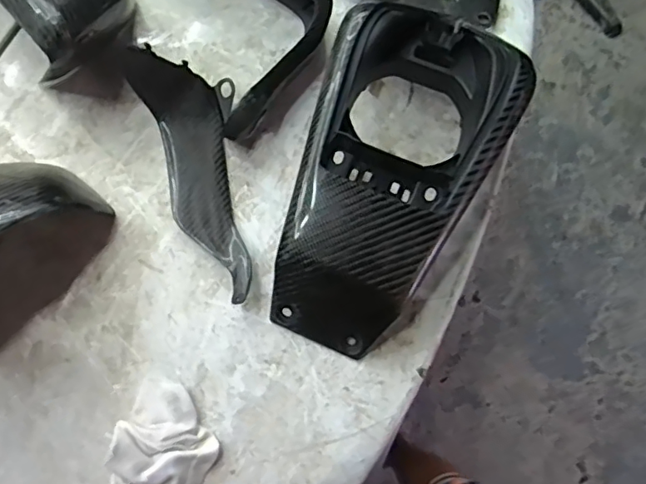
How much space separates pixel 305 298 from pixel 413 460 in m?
0.83

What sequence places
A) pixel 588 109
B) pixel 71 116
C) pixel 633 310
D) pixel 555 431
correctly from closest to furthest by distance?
1. pixel 71 116
2. pixel 555 431
3. pixel 633 310
4. pixel 588 109

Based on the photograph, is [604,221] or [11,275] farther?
[604,221]

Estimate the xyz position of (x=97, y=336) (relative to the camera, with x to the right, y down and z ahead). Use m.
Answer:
(-0.196, 0.082, 0.456)

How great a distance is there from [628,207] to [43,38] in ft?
5.72

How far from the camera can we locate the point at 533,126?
71.15 inches

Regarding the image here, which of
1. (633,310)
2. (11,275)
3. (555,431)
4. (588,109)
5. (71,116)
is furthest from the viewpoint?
(588,109)

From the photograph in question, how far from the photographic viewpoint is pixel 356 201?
1.452 feet

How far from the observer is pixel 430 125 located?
0.57 m

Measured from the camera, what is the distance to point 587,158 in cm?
178.5

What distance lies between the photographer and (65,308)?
0.46 metres

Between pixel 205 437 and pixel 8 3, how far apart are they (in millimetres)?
381

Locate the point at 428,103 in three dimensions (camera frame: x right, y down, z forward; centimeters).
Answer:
(10.6, -14.4, 57.7)

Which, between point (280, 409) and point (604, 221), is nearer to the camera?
point (280, 409)

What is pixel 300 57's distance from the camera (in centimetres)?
51.7

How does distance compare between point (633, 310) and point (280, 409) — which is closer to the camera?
point (280, 409)

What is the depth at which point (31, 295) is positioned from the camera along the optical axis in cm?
45.0

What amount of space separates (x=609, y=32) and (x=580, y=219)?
774mm

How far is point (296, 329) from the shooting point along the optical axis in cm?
48.5

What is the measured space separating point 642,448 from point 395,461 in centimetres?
68.4

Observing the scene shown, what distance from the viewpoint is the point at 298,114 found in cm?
54.8

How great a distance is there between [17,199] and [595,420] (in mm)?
1541

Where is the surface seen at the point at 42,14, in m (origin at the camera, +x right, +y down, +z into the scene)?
(-0.213, -0.173, 0.389)
